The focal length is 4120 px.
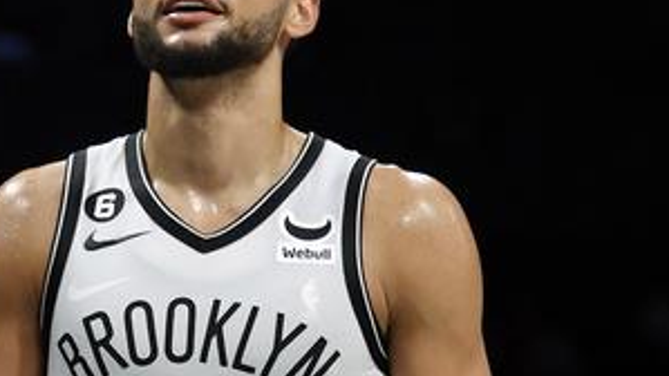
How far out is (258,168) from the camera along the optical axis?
705 cm

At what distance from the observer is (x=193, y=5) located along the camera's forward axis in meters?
6.90

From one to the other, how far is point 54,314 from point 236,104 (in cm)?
51

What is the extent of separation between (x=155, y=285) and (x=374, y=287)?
1.18 ft

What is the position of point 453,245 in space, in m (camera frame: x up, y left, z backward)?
(-0.09, -0.19, -6.74)

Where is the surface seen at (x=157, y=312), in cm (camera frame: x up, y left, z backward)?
(-20, 29, -668)

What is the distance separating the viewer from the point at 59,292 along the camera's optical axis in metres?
6.80

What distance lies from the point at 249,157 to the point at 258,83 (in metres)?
0.13

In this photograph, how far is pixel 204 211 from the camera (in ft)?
22.8

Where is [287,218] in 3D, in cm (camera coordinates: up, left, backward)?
(-5, 8, -689)

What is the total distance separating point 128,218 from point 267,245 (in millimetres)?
261

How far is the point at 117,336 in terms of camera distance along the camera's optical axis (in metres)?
6.67

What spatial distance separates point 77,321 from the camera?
22.1 ft

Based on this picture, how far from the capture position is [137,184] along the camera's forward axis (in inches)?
276

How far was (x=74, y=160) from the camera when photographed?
23.4ft

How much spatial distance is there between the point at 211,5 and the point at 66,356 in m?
0.65

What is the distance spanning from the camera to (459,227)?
22.3 feet

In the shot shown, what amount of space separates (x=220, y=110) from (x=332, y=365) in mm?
593
